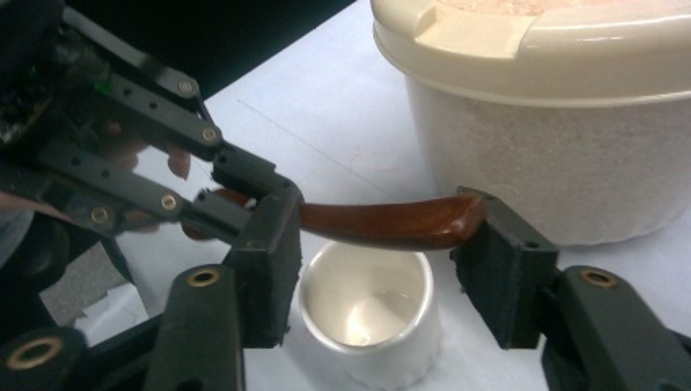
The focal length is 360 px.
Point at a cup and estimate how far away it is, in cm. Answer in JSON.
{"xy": [367, 303], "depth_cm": 21.2}
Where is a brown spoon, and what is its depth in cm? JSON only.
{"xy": [432, 224], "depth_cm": 8.4}
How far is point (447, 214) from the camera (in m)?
0.085
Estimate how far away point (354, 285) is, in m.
0.202
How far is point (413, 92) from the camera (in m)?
0.193
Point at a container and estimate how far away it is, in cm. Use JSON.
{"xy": [550, 87], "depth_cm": 11.6}
